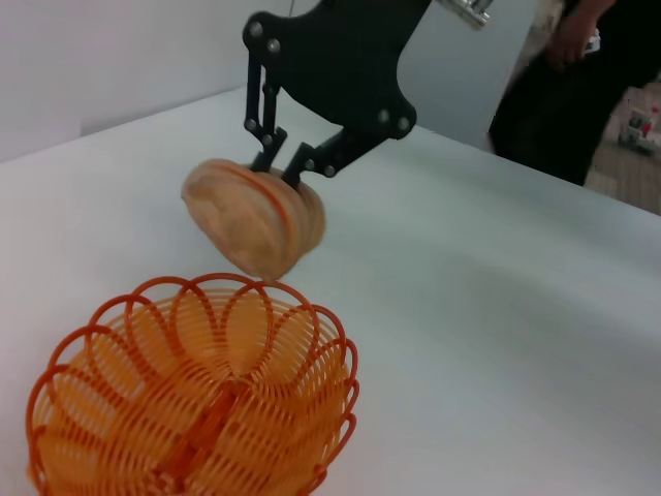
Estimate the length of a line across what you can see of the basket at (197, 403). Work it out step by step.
True size ≈ 14.3 cm
Opposite edges: (35, 384), (358, 384)
Size in the image = 358 - 35 = 323 px
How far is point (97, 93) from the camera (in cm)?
56.3
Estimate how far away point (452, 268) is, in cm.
52.7
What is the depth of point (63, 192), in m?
0.482
